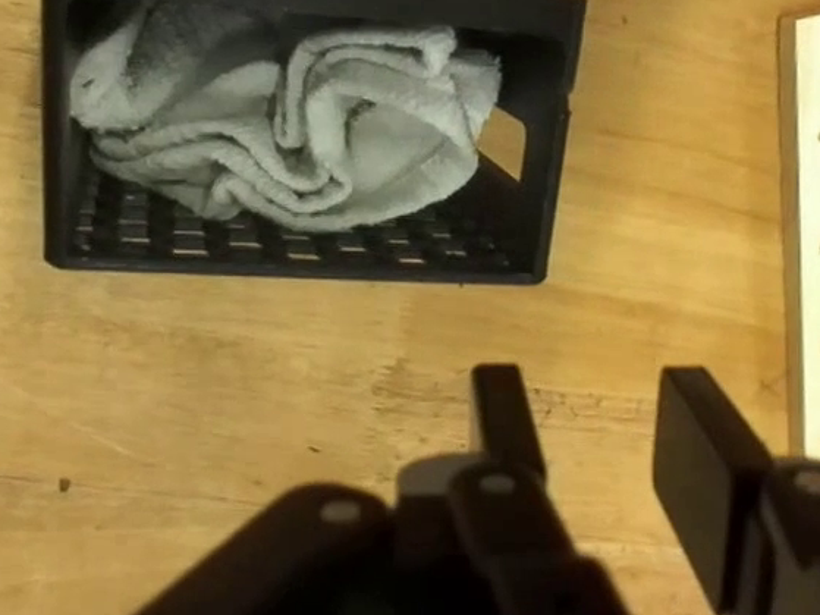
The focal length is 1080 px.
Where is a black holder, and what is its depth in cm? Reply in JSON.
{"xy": [478, 238], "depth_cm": 32.2}
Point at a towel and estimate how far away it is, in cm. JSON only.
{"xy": [321, 143], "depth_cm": 30.1}
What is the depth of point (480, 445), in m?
0.142
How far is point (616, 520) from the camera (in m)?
0.497
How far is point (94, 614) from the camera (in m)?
0.455
